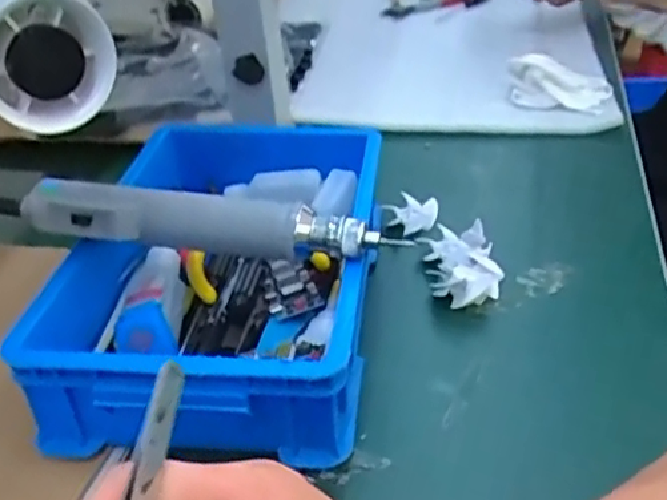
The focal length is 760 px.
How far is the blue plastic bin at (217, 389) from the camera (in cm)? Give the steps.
Edge pixels: (0, 358), (363, 360)
Real size ≈ 22.8 cm
Size in the image = sqrt((363 - 0)^2 + (360 - 358)^2) = 363 px
Distance from the camera = focal length * real size / size in the image = 760 * 22.8 / 363 = 47.7 cm
